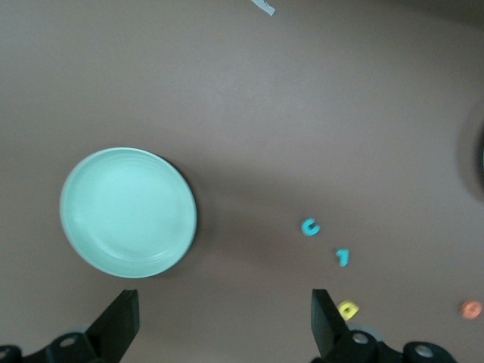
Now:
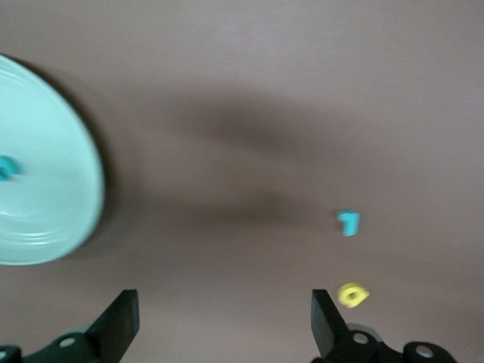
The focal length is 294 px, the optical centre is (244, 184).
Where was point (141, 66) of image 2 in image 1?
[225, 159]
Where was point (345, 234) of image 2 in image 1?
[341, 265]
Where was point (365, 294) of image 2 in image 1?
[356, 309]
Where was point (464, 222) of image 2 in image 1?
[416, 259]
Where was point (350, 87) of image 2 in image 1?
[341, 175]
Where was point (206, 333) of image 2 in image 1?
[243, 338]
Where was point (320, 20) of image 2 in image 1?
[324, 141]
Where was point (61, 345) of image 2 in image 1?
on the gripper
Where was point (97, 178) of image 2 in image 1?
[193, 221]
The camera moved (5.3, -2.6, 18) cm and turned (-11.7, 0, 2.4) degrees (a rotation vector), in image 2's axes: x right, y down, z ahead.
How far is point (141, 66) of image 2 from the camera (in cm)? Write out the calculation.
In image 1: (225, 159)
Lens distortion: small
Without the rotation = (225, 159) rotated by (11.7, 0, -2.4) degrees = (222, 97)
Disparity in x = 222 - 141 = 81 px
Pixels from centre = 222 - 244 = -22 px
Depth = (focal length · move right - pixels from centre · move ahead) / disparity = (294 · 5.3 - (-22) · 18) / 81 = (1558.2 - (-396)) / 81 = 1954.2 / 81 = 24.1 cm
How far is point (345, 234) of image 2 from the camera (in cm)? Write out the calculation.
In image 1: (341, 265)
Lens distortion: small
Without the rotation = (341, 265) rotated by (11.7, 0, -2.4) degrees = (340, 199)
Disparity in y = 199 - 234 = -35 px
Pixels from centre = 199 - 184 = 15 px
Depth = (focal length · move down - pixels from centre · move ahead) / disparity = (294 · (-2.6) - 15 · 18) / (-35) = (-764.4 - 270) / (-35) = -1034.4 / (-35) = 29.6 cm
